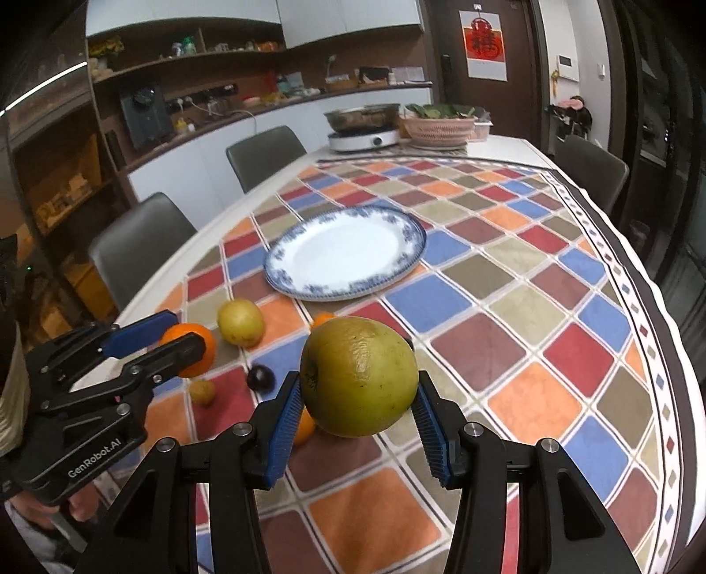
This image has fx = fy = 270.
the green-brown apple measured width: 0.05 metres
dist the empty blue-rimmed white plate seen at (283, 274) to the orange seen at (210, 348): 0.19 metres
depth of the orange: 0.15 metres
